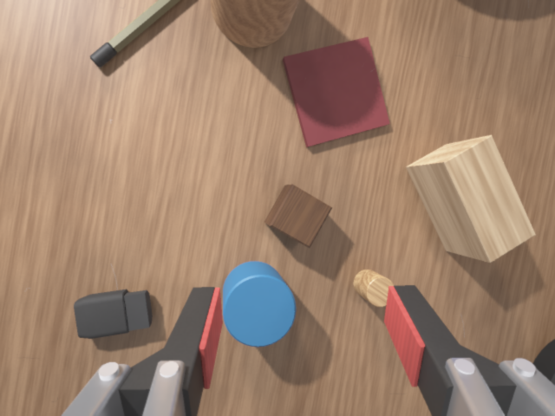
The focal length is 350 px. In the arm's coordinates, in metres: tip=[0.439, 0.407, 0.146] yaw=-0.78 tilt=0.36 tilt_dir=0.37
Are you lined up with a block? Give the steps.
Block: pixel (297, 215)
Where the gripper would land: (268, 255)
Offset right in the picture ≈ 0.015 m
Offset up in the picture ≈ 0.027 m
Picture right, in the arm's axes = (cos(yaw), sin(yaw)) = (cos(-0.78), sin(-0.78)) = (0.711, -0.703)
Picture up, in the arm's axes = (-sin(yaw), cos(yaw)) = (0.703, 0.711)
Move = offset right × picture right + offset up × picture up = 0.015 × (0.711, -0.703) + 0.027 × (0.703, 0.711) = (0.030, 0.009) m
New position = tip + move = (0.439, 0.407) + (0.030, 0.009) = (0.469, 0.416) m
Length of the move = √(0.030² + 0.009²) = 0.031 m
Lined up (within 0.02 m)? 0.031 ≥ 0.02, so no
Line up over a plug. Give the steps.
Plug: pixel (112, 313)
Where the gripper would land: (268, 255)
Offset right in the picture ≈ -0.091 m
Offset up in the picture ≈ -0.027 m
Picture right, in the arm's axes = (cos(yaw), sin(yaw)) = (cos(-0.78), sin(-0.78)) = (0.711, -0.703)
Picture up, in the arm's axes = (-sin(yaw), cos(yaw)) = (0.703, 0.711)
Move = offset right × picture right + offset up × picture up = -0.091 × (0.711, -0.703) + (-0.027) × (0.703, 0.711) = (-0.084, 0.045) m
New position = tip + move = (0.439, 0.407) + (-0.084, 0.045) = (0.355, 0.452) m
Length of the move = √((-0.084)² + 0.045²) = 0.095 m
Lined up already (within 0.02 m)? 0.095 ≥ 0.02, so no
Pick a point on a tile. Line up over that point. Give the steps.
Tile: pixel (336, 91)
Where the gripper would land: (268, 255)
Offset right in the picture ≈ 0.044 m
Offset up in the picture ≈ 0.104 m
Picture right, in the arm's axes = (cos(yaw), sin(yaw)) = (cos(-0.78), sin(-0.78)) = (0.711, -0.703)
Picture up, in the arm's axes = (-sin(yaw), cos(yaw)) = (0.703, 0.711)
Move = offset right × picture right + offset up × picture up = 0.044 × (0.711, -0.703) + 0.104 × (0.703, 0.711) = (0.104, 0.043) m
New position = tip + move = (0.439, 0.407) + (0.104, 0.043) = (0.543, 0.450) m
Length of the move = √(0.104² + 0.043²) = 0.113 m
Lined up already (within 0.02 m)? 0.113 ≥ 0.02, so no
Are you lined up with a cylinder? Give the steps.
Cylinder: pixel (257, 304)
Where the gripper would land: (268, 255)
Offset right in the picture ≈ -0.011 m
Offset up in the picture ≈ -0.019 m
Picture right, in the arm's axes = (cos(yaw), sin(yaw)) = (cos(-0.78), sin(-0.78)) = (0.711, -0.703)
Picture up, in the arm's axes = (-sin(yaw), cos(yaw)) = (0.703, 0.711)
Move = offset right × picture right + offset up × picture up = -0.011 × (0.711, -0.703) + (-0.019) × (0.703, 0.711) = (-0.021, -0.006) m
New position = tip + move = (0.439, 0.407) + (-0.021, -0.006) = (0.418, 0.401) m
Length of the move = √((-0.021)² + (-0.006)²) = 0.022 m
Lined up (within 0.02 m)? 0.022 ≥ 0.02, so no
